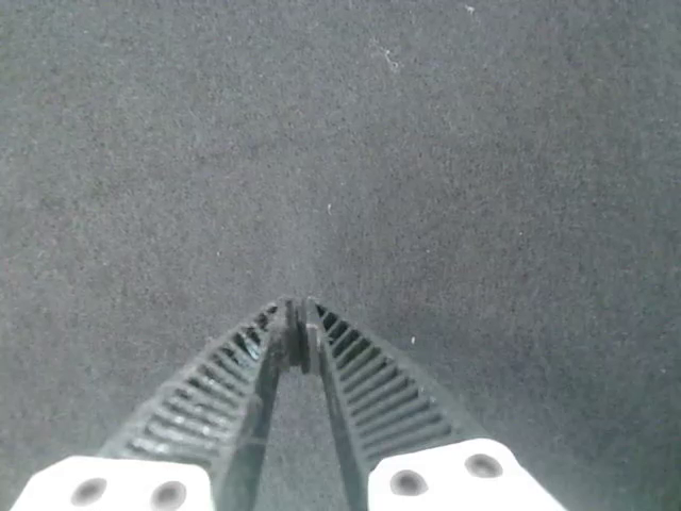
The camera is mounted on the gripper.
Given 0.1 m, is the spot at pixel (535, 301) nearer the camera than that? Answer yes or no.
No.
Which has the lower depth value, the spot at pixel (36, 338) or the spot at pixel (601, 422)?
The spot at pixel (601, 422), I think.
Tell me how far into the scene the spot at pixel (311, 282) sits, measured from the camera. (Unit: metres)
Somewhere near 0.151 m.
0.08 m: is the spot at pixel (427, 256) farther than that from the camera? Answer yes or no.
Yes.
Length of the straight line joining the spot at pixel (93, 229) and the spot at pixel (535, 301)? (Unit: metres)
Approximately 0.142 m.
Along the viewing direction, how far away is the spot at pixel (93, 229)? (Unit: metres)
0.161 m.
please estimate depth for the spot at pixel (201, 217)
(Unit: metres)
It's about 0.156 m away.
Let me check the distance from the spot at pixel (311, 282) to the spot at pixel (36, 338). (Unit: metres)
It's about 0.094 m.
